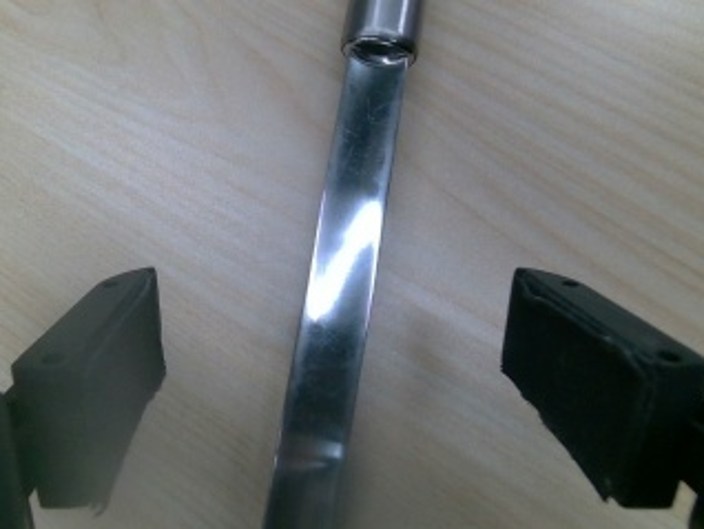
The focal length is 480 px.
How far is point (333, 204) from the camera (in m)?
0.132
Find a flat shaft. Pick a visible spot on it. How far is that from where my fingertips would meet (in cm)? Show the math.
Where the fingertips would meet: pixel (329, 293), depth ≈ 11.2 cm
Flat shaft: pixel (344, 275), depth ≈ 12.9 cm
Ahead = object depth − fingertip depth = 12.9 − 11.2 = 1.7 cm
Right of the fingertips ≈ 0.5 cm
Down from the fingertips ≈ -0.4 cm
Distance = √(ahead² + right² + down²) = √(1.7² + 0.5² + (-0.4)²) = 1.8 cm
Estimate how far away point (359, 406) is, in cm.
12.8
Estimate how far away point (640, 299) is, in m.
0.135
